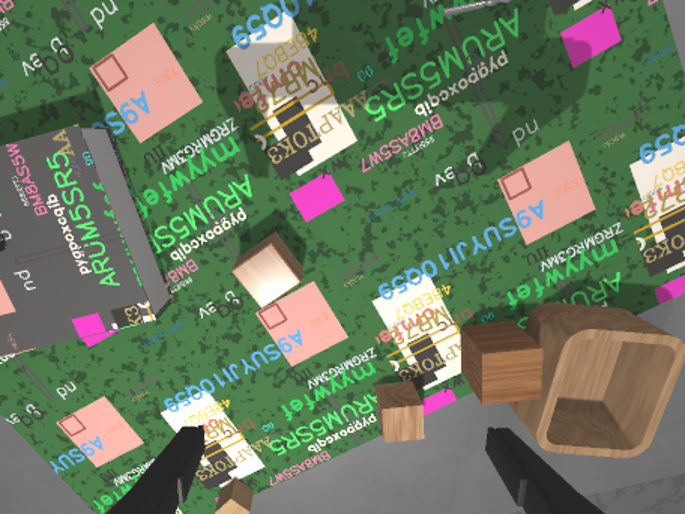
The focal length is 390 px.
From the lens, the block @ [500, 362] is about 26.9 cm away.
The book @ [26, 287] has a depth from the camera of 23.2 cm.
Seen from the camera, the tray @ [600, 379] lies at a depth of 32.3 cm.
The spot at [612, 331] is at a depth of 26.4 cm.
